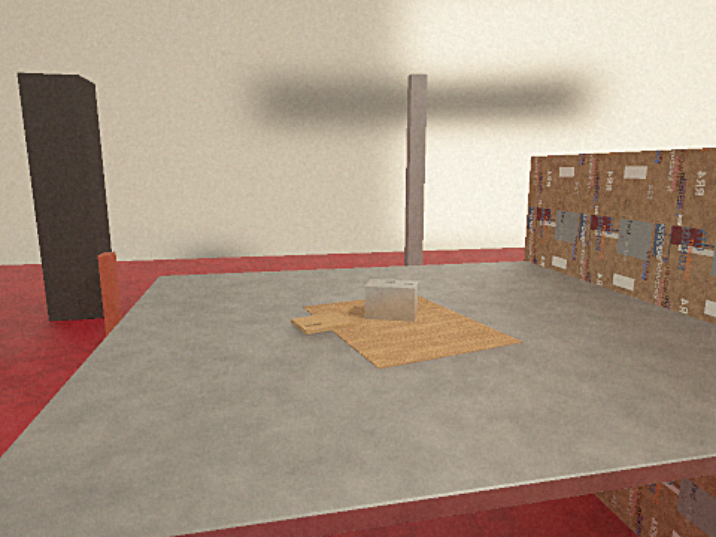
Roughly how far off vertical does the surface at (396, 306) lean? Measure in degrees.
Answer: approximately 0°
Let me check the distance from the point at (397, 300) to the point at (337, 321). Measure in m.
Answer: approximately 0.136 metres
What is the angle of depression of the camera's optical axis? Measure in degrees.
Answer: approximately 11°
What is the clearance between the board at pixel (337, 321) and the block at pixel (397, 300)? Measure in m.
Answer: approximately 0.043 metres
